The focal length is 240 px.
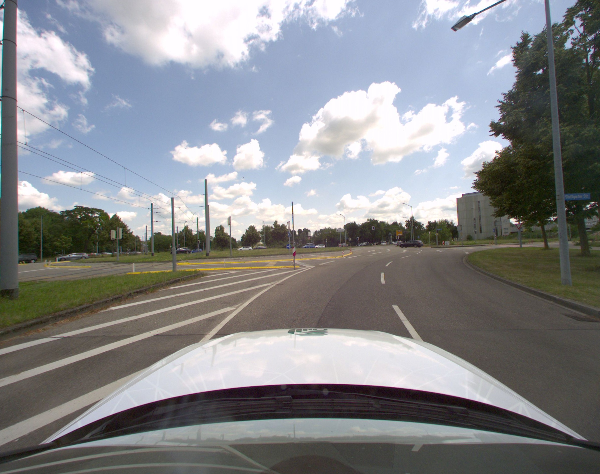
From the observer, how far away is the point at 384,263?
50.7 feet

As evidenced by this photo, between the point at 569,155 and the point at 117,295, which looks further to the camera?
the point at 569,155

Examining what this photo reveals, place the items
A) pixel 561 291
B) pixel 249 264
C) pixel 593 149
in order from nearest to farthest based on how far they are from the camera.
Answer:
pixel 561 291, pixel 593 149, pixel 249 264

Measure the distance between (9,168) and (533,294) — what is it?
14.9m

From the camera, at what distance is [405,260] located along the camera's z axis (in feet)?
57.1

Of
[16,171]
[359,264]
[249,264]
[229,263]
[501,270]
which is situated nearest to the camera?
[16,171]

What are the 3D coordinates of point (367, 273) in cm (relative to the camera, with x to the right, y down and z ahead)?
(319, 167, 1131)

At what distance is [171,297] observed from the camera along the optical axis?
7.02 meters

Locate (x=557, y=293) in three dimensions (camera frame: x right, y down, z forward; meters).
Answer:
(6.64, 1.43, 6.12)

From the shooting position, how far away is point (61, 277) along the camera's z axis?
44.6 ft

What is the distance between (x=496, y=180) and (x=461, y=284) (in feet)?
25.0

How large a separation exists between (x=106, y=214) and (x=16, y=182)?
7776 cm

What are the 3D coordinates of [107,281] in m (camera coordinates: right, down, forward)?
(-7.48, 1.70, 9.56)

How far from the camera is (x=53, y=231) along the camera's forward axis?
63.0 meters

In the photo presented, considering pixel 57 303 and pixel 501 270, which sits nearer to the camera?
pixel 57 303

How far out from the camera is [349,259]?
62.7 ft

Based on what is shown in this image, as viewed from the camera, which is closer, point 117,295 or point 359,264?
point 117,295

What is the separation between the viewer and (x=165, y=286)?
855 centimetres

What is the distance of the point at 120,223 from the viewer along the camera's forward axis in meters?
64.6

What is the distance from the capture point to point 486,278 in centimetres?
912

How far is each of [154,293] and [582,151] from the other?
14.9m

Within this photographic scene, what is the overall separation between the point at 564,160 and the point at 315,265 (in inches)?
468

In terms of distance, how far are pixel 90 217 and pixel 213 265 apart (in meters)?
68.1
